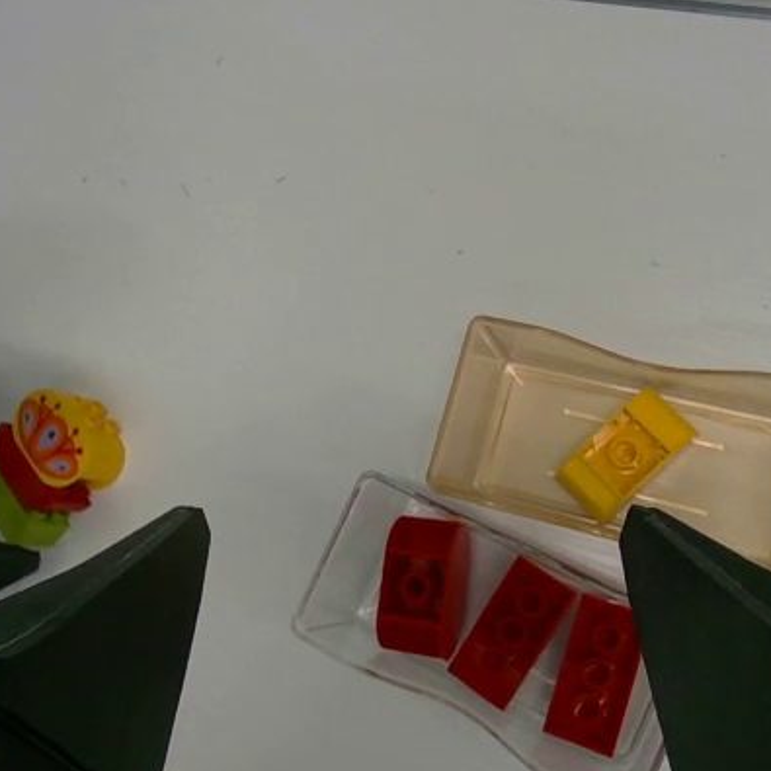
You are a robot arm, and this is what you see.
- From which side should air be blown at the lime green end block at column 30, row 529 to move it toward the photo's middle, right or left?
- Left
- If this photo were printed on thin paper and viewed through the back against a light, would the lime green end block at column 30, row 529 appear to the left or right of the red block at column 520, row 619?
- Right
